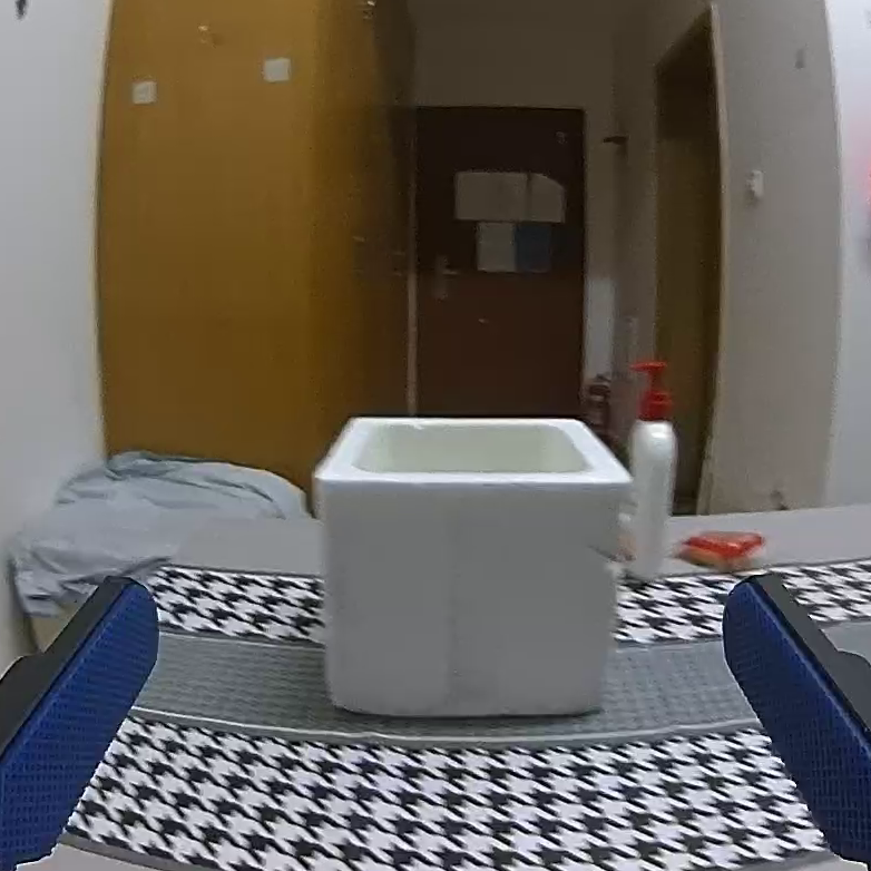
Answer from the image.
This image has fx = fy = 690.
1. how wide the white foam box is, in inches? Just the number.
6.6
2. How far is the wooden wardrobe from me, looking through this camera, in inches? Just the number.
59.7
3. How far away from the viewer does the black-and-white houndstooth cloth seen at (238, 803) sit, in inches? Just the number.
12.2
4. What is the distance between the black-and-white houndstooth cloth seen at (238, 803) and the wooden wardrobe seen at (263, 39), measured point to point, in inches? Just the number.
64.9
